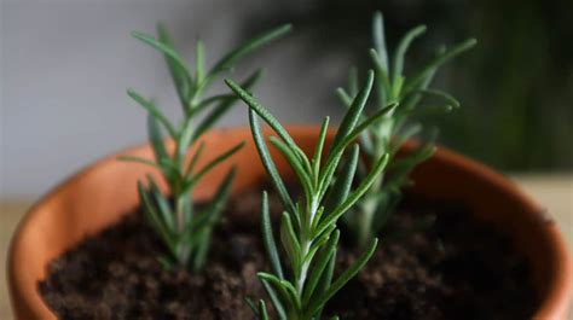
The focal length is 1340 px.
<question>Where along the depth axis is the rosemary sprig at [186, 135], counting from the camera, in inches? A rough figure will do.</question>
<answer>14</answer>
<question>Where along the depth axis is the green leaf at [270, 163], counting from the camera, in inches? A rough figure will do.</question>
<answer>12</answer>
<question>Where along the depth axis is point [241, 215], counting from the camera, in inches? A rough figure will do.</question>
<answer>15</answer>
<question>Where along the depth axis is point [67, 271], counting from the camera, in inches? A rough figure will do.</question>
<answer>14</answer>
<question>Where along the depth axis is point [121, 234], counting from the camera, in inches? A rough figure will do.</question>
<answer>15</answer>
